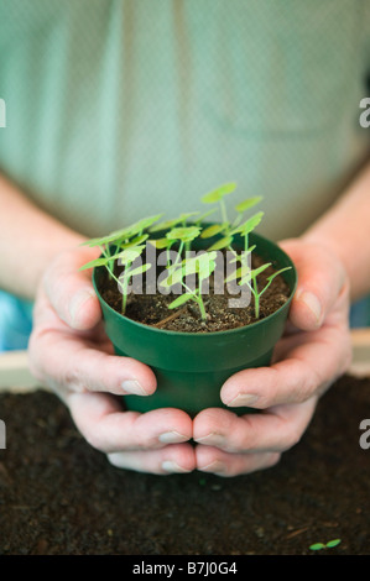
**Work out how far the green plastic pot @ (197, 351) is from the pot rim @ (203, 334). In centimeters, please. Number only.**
1.6

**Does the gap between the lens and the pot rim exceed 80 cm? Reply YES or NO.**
NO.

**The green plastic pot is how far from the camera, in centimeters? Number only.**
41.0

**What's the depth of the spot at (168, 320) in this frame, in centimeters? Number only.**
43.8

